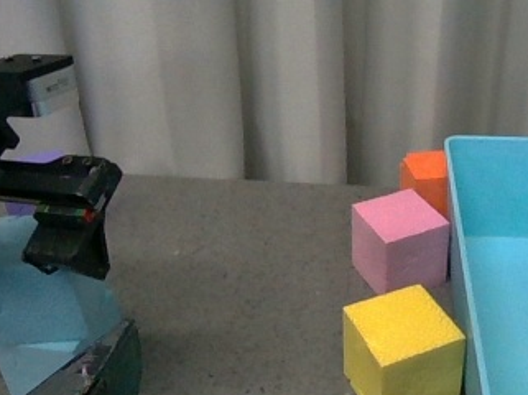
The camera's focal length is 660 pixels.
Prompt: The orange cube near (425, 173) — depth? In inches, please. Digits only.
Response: 23.3

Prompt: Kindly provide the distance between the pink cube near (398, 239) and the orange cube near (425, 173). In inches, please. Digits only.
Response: 4.3

